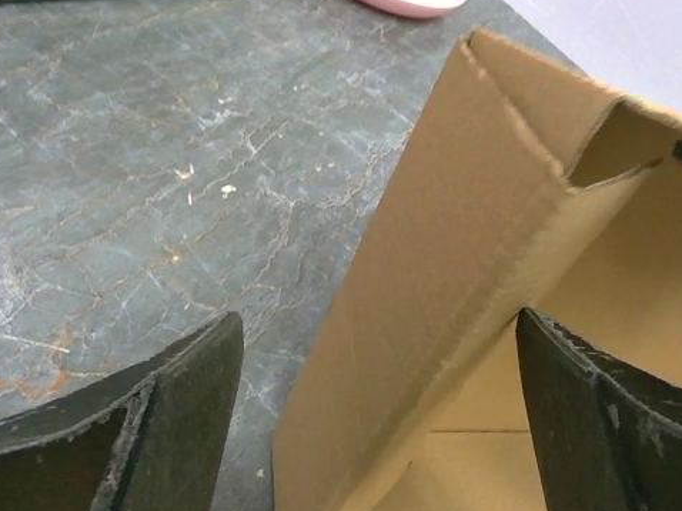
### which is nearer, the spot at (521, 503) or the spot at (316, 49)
spot at (521, 503)

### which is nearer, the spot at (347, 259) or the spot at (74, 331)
spot at (74, 331)

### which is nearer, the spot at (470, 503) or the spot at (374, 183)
spot at (470, 503)

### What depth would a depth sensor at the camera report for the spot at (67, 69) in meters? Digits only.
0.327

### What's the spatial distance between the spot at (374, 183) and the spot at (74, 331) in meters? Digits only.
0.200

